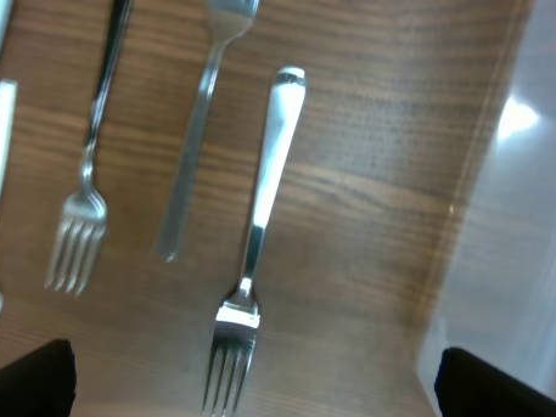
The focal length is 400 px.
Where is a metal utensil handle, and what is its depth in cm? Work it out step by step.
Position in the image: (287, 93)
Endpoints: (238, 290), (294, 67)
Size in pixels = √((294 - 238)² + (290 - 67)²) = 230 px
Real size ≈ 12.4 cm
Distance from the camera = focal length · real size / size in pixels = 400 · 12.4 / 230 = 21.6 cm
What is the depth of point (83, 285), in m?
0.228
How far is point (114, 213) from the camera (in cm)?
22.0
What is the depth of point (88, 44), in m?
0.206
